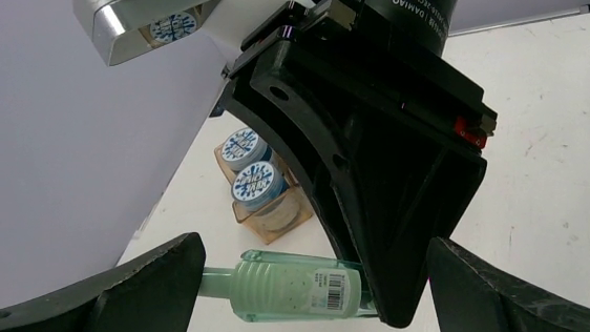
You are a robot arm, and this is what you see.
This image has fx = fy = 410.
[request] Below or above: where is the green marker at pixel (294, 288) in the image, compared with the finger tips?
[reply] below
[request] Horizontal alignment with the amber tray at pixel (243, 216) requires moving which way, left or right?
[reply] left
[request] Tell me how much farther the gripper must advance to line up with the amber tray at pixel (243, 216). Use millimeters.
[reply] 214
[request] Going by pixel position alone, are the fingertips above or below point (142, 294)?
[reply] above
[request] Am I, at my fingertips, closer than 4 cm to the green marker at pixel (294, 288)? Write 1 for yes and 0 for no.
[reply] 1
